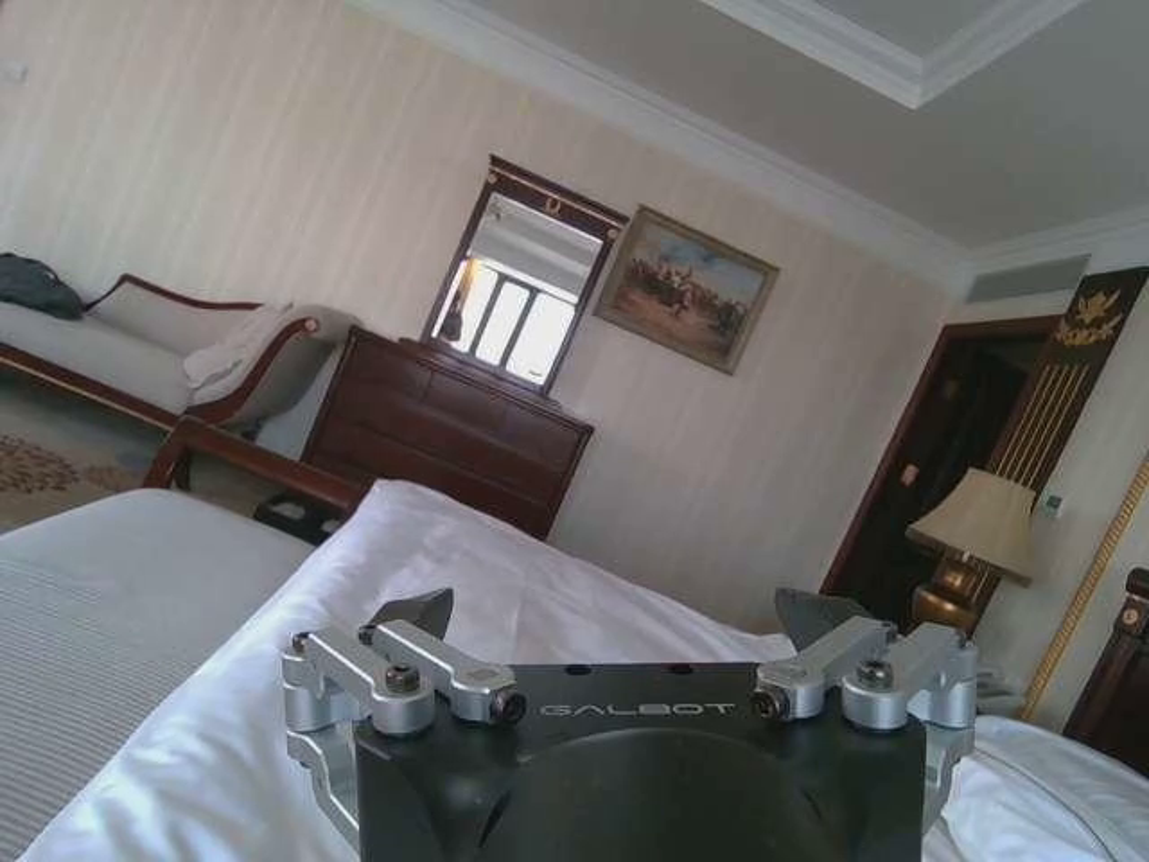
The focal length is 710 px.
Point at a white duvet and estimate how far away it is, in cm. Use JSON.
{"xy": [201, 785], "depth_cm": 54.3}
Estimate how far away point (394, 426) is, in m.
3.161
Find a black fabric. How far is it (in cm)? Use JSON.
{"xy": [29, 286], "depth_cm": 293.3}
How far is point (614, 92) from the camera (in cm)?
351.0
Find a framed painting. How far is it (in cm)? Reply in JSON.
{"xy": [679, 288], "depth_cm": 365.9}
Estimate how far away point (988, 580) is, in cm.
270.7
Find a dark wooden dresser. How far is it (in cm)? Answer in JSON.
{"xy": [408, 413], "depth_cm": 316.1}
